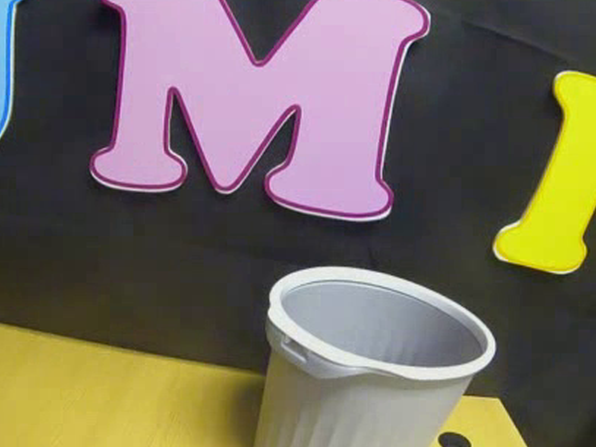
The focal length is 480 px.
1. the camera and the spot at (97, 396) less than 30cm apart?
no
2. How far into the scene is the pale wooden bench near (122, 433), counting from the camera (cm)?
47.4cm
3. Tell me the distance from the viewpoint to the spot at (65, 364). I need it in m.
0.582m
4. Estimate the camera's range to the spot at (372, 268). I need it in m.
0.588m
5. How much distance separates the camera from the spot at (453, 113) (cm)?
51.0cm
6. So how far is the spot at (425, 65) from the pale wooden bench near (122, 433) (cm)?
59.4cm
